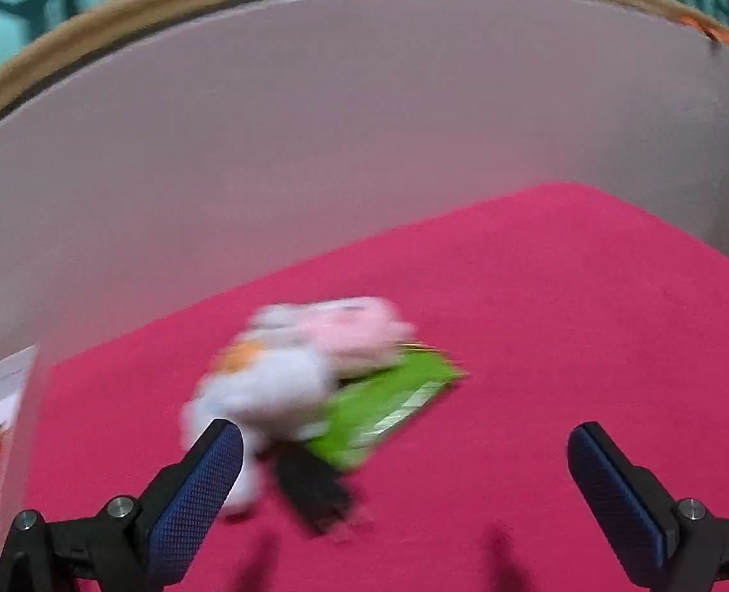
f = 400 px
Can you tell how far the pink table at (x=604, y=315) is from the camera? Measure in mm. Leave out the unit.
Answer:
248
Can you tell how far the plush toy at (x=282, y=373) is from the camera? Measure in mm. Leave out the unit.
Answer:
176
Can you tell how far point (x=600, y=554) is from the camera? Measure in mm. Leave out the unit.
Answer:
128
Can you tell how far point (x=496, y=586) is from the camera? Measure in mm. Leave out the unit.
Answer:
133
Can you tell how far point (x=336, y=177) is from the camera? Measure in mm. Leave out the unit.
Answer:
354
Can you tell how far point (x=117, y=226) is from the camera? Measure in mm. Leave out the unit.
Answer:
303
